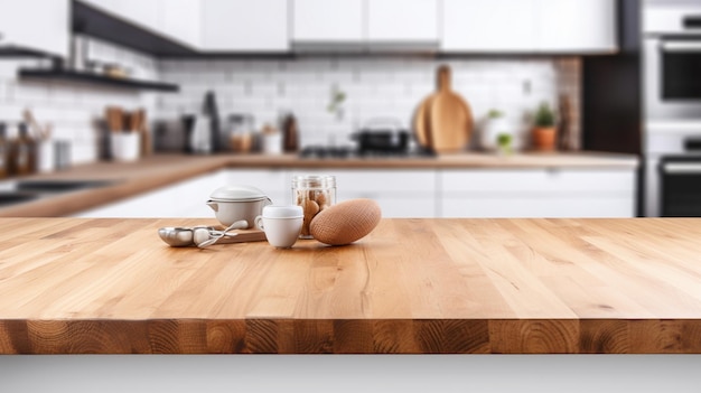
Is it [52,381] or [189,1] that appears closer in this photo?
[52,381]

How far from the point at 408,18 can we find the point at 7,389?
3.76 m

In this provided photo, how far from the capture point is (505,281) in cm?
113

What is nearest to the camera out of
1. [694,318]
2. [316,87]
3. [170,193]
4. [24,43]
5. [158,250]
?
[694,318]

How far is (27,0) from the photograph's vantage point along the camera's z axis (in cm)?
245

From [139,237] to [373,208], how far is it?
18.4 inches

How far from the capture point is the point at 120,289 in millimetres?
1087

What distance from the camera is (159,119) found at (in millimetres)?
5000

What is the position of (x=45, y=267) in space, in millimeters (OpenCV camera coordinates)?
(-476, 110, 1250)

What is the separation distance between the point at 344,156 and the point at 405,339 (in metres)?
3.36

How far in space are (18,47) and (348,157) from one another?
2.09 m

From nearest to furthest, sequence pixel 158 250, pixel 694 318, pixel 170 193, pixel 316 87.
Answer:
pixel 694 318, pixel 158 250, pixel 170 193, pixel 316 87

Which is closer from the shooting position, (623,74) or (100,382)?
(100,382)

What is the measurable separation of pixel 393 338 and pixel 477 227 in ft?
2.64

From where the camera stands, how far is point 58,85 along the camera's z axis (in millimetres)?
3590

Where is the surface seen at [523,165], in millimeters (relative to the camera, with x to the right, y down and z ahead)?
(873, -158, 4039)

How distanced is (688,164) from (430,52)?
1.50 m

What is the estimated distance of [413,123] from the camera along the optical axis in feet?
16.1

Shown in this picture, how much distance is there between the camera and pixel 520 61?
4.92 meters

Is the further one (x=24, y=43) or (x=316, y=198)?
(x=24, y=43)

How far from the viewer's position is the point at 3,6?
7.56 feet

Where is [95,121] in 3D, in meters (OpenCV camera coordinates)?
(-1.30, -0.38, 4.07)

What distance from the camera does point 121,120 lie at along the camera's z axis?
4.26m
